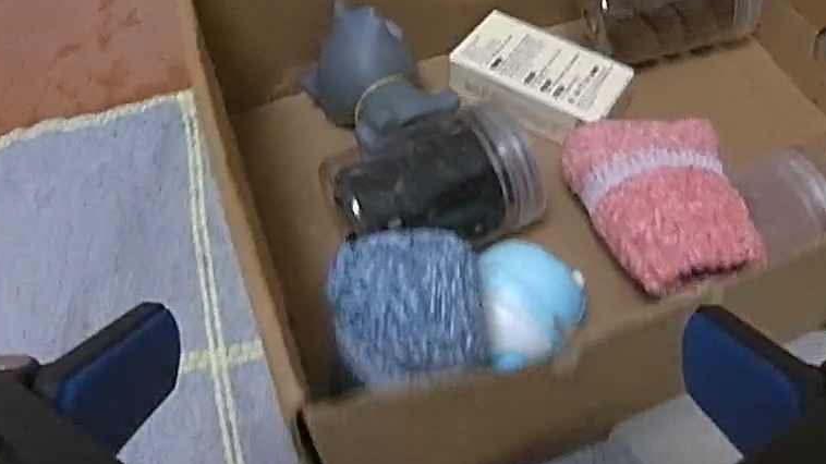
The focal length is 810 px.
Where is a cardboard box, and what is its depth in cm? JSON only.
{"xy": [812, 260], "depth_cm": 20.4}
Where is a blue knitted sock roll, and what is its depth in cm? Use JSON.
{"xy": [403, 309], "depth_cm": 22.4}
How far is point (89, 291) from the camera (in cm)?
31.6
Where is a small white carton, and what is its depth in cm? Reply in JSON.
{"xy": [542, 75], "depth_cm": 36.7}
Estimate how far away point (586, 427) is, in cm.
22.8
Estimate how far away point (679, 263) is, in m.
0.28
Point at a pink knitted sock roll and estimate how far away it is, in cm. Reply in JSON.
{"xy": [659, 206], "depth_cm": 30.0}
